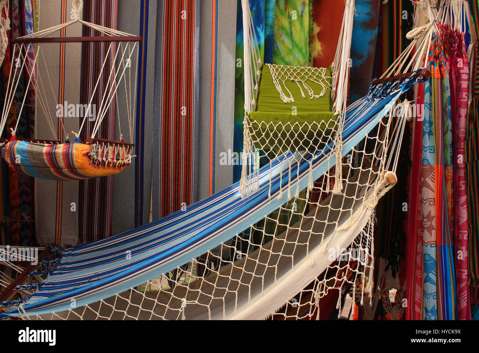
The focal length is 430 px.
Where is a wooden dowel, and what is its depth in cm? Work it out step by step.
Location: (79, 39)
Edge pixels: (11, 40), (142, 38)
Size in pixels = √((142 - 11)² + (40 - 38)²) = 131 px
Physical size ≈ 76.0 cm
Distance = focal length × physical size / size in pixels = 430 × 76.0 / 131 = 249.5 cm
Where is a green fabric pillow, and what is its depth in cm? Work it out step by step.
Location: (292, 132)
Edge pixels: (251, 130), (335, 130)
Size in pixels = 335 - 251 = 84 px
Physical size ≈ 45.4 cm
Distance = focal length × physical size / size in pixels = 430 × 45.4 / 84 = 232.4 cm
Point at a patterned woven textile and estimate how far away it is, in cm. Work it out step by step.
Location: (458, 158)
Edge pixels: (455, 30), (462, 319)
Size in pixels = √((462 - 455)² + (319 - 30)²) = 289 px
Physical size ≈ 170.4 cm
Distance = focal length × physical size / size in pixels = 430 × 170.4 / 289 = 253.5 cm
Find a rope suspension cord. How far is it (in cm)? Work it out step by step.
Location: (110, 93)
Edge pixels: (91, 136), (135, 42)
Size in pixels = √((135 - 91)² + (136 - 42)²) = 104 px
Physical size ≈ 68.2 cm
Distance = focal length × physical size / size in pixels = 430 × 68.2 / 104 = 282.0 cm
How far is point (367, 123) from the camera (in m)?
2.261
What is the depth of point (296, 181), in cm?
230.7
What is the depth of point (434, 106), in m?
2.527
